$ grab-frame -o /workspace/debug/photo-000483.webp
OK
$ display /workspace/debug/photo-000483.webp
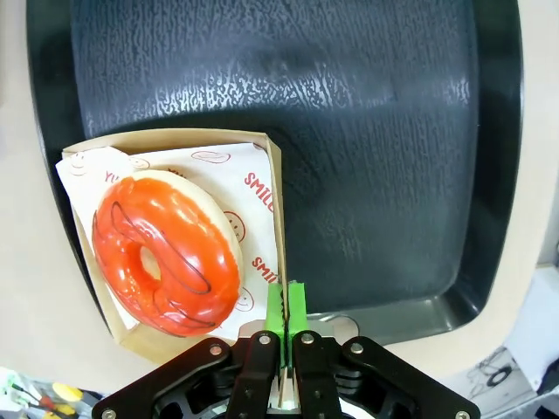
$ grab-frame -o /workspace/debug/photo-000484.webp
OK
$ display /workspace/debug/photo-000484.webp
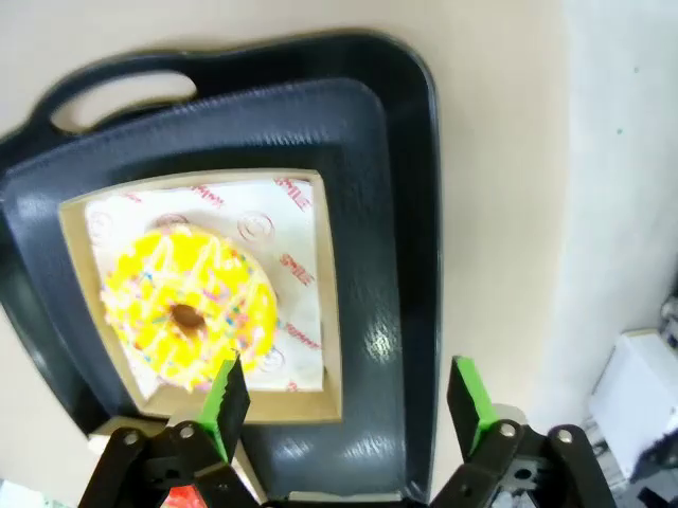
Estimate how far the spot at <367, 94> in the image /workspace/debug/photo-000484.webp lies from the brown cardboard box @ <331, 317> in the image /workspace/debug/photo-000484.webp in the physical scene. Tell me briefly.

Somewhere around 0.118 metres.

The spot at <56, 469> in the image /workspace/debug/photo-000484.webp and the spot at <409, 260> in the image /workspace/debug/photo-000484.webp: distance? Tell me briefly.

Roughly 0.522 metres.

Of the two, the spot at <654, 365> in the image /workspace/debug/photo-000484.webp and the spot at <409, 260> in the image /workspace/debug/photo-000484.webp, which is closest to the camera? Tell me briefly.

Looks like the spot at <409, 260> in the image /workspace/debug/photo-000484.webp.

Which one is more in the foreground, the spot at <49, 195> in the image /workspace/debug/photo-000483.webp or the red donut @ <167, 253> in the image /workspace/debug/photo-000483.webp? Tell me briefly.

The red donut @ <167, 253> in the image /workspace/debug/photo-000483.webp, I think.

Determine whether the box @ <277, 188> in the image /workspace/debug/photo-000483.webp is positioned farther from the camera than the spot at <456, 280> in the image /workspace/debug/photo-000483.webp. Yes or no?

No

